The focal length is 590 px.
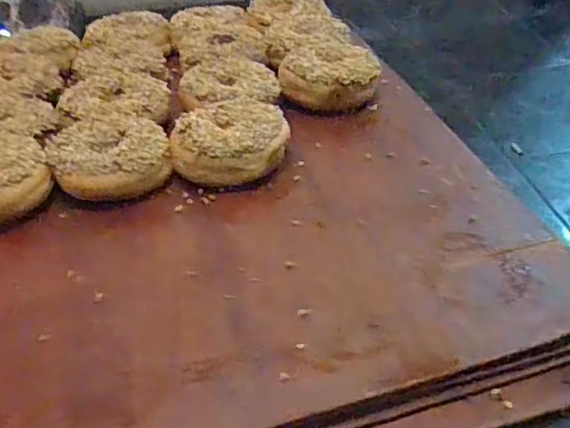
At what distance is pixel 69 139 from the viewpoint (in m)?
0.496

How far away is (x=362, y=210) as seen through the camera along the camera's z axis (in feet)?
1.501

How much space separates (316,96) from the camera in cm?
56.3

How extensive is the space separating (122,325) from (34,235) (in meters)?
0.116

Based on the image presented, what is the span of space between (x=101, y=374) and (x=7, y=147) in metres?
0.231

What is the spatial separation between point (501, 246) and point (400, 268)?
0.260ft

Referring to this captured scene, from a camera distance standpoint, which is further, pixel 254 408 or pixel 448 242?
pixel 448 242

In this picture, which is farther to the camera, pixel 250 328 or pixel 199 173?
pixel 199 173

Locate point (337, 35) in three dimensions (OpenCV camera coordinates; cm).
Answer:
(5.8, -19.7, 64.9)

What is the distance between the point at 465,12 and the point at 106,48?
182.8 cm

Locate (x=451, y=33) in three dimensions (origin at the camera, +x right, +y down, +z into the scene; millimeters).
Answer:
(582, -629, 2027)

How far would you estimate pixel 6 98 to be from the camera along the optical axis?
584 mm

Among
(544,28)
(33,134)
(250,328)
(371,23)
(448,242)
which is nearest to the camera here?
(250,328)

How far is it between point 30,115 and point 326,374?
37.6 centimetres

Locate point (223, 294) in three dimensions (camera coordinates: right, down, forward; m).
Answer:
(-0.041, 0.053, 0.391)

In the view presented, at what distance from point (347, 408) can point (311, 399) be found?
0.069 feet

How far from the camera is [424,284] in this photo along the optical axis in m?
0.397

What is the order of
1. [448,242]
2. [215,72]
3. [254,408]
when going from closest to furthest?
[254,408], [448,242], [215,72]

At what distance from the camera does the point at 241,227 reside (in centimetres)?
43.9

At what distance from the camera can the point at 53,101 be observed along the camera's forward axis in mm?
575

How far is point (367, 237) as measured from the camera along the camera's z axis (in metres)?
0.434

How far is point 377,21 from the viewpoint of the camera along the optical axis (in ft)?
7.136

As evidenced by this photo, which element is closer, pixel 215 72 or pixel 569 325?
pixel 569 325
